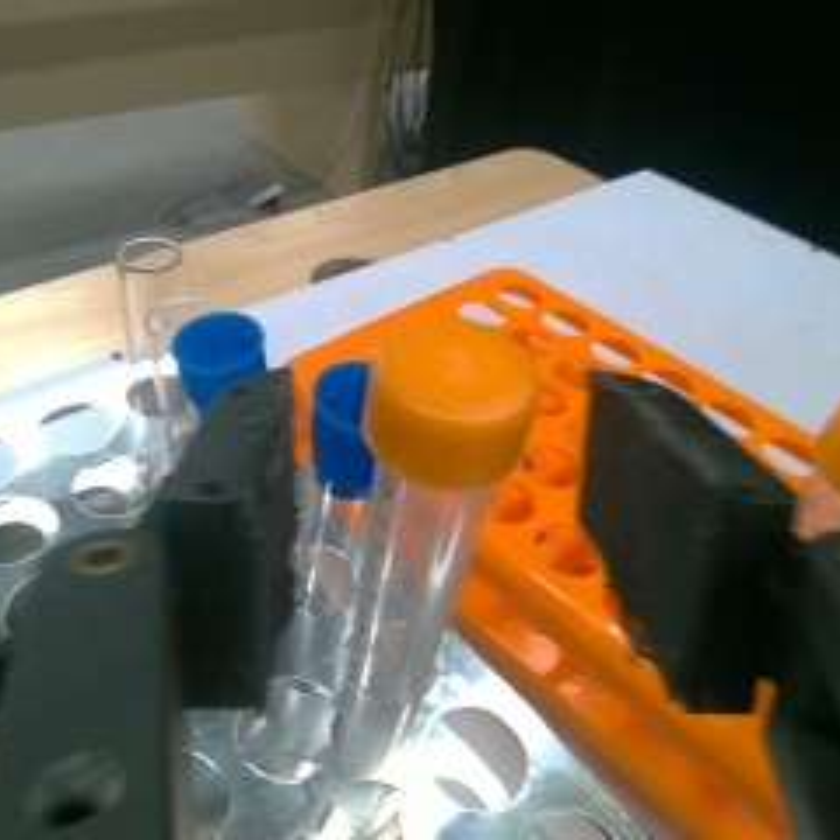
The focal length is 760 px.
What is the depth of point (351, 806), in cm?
12.5
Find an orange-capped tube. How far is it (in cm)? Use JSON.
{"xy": [453, 379], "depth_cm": 8.8}
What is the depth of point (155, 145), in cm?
207.3
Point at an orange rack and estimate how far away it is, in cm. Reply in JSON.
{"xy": [537, 610], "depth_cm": 19.3}
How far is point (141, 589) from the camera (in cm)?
6.4
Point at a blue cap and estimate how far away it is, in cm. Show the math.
Position in the image: (222, 341)
Edge pixels: (180, 376), (256, 326)
Apparent size = √((256 - 180)² + (376 - 326)²) = 91 px
Actual size ≈ 1.7 cm
Depth = focal length · actual size / apparent size = 760 · 1.7 / 91 = 14.2 cm
